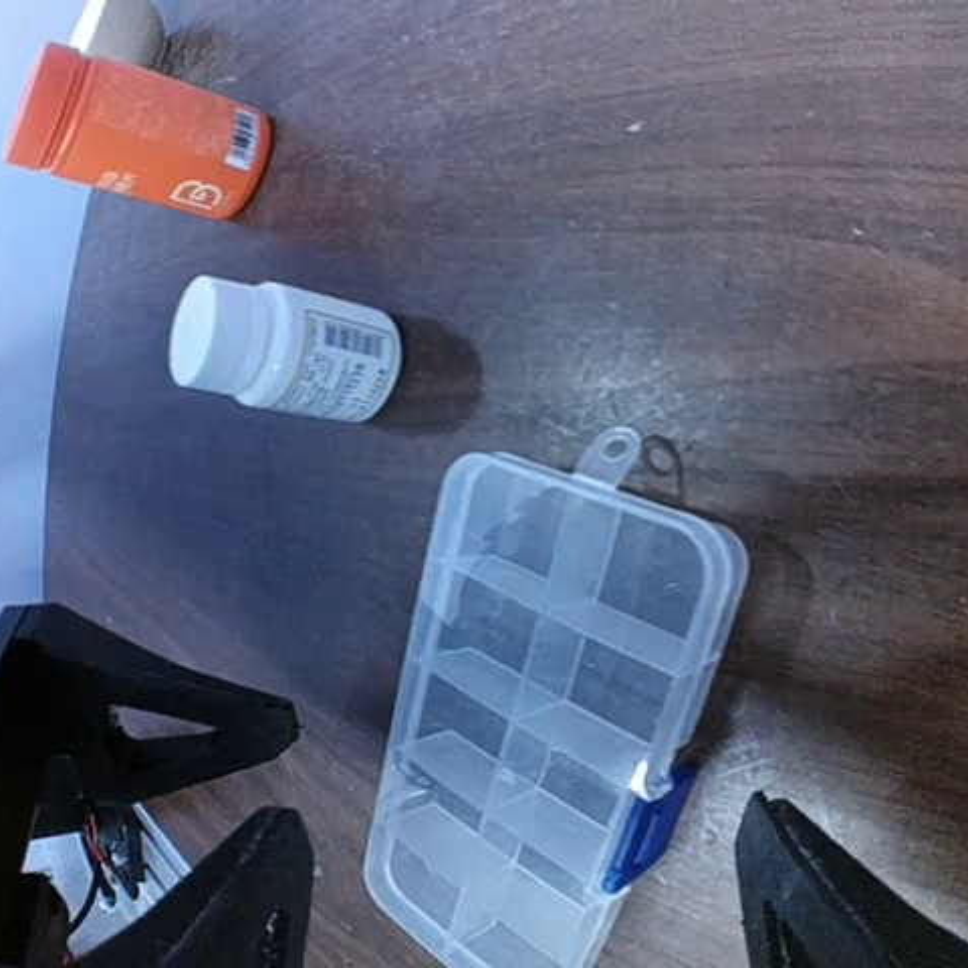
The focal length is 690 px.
viewer distance to the small white bottle: 16 cm
straight-line distance the small white bottle at (281,347) to the blue latch at (652,821): 14 cm
the blue latch z-depth: 12 cm
gripper opening for the small white bottle: 3 cm
